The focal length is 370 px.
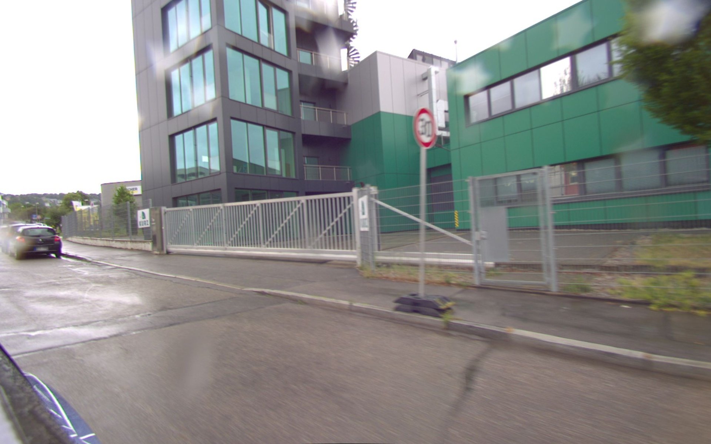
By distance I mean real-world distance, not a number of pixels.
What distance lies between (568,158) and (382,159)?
13.0 meters

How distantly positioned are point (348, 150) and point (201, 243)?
15987mm

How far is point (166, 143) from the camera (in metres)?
24.5

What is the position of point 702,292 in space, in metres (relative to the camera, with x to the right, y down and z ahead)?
(5.30, 1.05, 5.56)

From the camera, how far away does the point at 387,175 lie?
25.5 meters

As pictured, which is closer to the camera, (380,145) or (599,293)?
(599,293)

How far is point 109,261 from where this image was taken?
1548cm

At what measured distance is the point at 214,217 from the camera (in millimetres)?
15003

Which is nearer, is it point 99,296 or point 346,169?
point 99,296

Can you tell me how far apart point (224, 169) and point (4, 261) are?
11041 mm

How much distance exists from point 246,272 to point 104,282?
12.2 ft

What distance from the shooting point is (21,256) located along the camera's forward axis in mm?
16747

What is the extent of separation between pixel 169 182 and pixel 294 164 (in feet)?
27.1

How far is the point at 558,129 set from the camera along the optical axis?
14.4 metres

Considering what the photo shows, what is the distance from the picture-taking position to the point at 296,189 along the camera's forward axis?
2520 cm

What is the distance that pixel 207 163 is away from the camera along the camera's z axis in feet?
72.0

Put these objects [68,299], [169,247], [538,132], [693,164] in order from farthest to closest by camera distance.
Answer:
1. [169,247]
2. [538,132]
3. [693,164]
4. [68,299]

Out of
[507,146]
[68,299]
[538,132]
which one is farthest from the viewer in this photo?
[507,146]

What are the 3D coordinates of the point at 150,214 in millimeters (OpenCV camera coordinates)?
(-9488, -313, 17611)

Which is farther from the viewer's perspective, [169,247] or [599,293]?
[169,247]

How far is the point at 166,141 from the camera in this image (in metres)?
24.6

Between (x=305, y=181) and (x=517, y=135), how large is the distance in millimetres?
14681

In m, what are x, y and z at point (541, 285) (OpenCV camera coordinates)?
(3.32, 1.09, 6.42)
